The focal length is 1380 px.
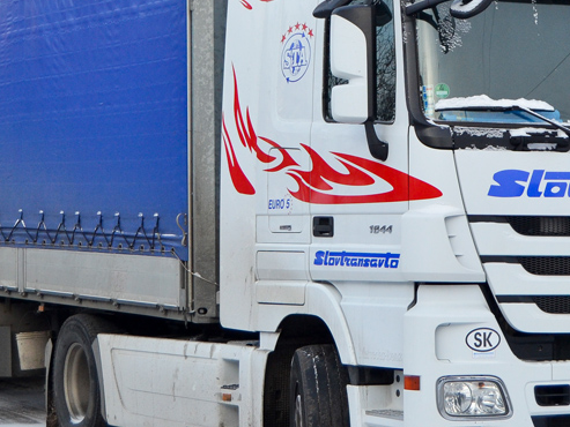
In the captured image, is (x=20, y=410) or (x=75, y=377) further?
(x=20, y=410)

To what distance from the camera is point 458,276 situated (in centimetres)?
712

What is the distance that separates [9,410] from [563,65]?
25.9 feet

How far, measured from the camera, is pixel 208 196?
30.5 ft

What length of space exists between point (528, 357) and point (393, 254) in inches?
35.3

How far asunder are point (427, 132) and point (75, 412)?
5.18m

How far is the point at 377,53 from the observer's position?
7466 millimetres

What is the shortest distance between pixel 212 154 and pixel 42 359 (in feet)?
12.8

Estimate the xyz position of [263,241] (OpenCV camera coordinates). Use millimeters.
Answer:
(-135, 174, 8569)

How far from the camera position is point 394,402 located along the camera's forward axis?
24.9ft

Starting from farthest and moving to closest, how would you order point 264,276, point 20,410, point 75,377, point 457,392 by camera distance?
point 20,410, point 75,377, point 264,276, point 457,392

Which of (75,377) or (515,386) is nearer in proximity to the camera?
(515,386)

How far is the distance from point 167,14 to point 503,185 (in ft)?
11.1

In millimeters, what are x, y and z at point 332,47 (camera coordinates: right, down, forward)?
(255, -891, 7388)

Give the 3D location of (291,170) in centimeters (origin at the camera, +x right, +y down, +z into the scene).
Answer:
(4, -26, 824)

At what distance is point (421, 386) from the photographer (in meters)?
7.14

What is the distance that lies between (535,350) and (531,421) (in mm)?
378

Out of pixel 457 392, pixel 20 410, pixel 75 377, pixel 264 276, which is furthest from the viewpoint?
pixel 20 410

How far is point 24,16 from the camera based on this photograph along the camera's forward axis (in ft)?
38.5

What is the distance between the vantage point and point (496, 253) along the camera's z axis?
23.4 ft

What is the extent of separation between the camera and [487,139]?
23.5ft

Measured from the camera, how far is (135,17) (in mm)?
10021

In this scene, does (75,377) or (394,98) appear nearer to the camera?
(394,98)
